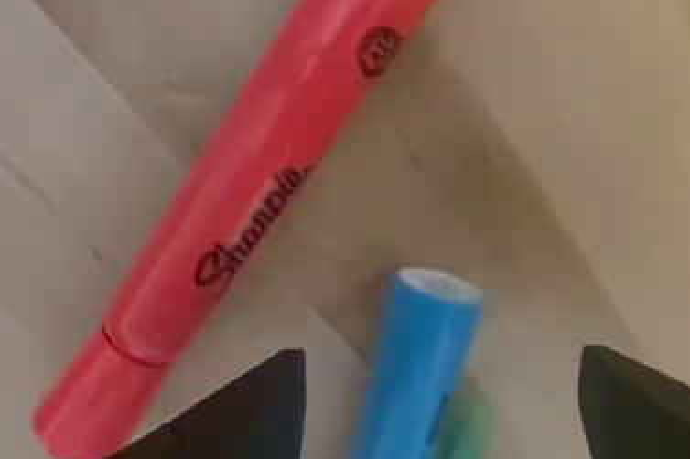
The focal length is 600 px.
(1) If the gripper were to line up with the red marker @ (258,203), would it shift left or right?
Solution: Going by the photo, left.
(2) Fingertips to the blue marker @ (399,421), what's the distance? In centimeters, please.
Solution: Something like 1.6 centimeters.
